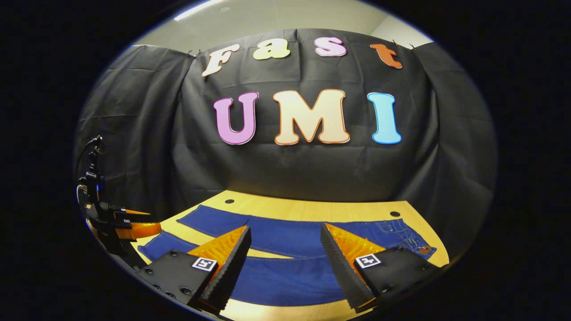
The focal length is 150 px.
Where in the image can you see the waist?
[408,238]

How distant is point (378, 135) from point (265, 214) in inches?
27.36

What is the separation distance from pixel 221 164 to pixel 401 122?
1057 mm

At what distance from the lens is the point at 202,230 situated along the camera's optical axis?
42.4 cm

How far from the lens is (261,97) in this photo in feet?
2.194

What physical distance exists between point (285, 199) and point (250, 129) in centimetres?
47.1

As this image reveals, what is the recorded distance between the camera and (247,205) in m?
0.673

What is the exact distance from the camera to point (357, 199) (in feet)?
2.300

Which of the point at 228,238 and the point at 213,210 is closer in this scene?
the point at 228,238

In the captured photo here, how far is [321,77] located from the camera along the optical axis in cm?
60.1

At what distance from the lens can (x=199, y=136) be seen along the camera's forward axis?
761mm

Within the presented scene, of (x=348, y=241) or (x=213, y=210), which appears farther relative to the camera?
(x=213, y=210)

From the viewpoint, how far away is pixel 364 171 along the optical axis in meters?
0.660

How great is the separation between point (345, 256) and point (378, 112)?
2.449 ft

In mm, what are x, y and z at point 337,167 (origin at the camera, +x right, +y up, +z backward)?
(266, -18, -689)

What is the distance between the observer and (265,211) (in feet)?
2.055

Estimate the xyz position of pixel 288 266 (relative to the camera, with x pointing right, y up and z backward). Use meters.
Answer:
(0.011, -0.304, -0.288)

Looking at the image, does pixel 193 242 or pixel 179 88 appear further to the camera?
pixel 179 88
